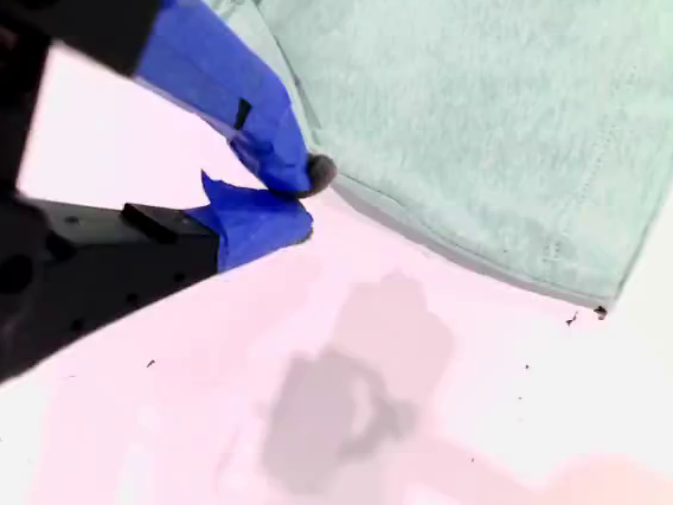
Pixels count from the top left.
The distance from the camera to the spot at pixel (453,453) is 15.0 cm.
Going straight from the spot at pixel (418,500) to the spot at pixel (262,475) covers 5.6 cm.
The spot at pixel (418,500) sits 15.2 cm from the camera.
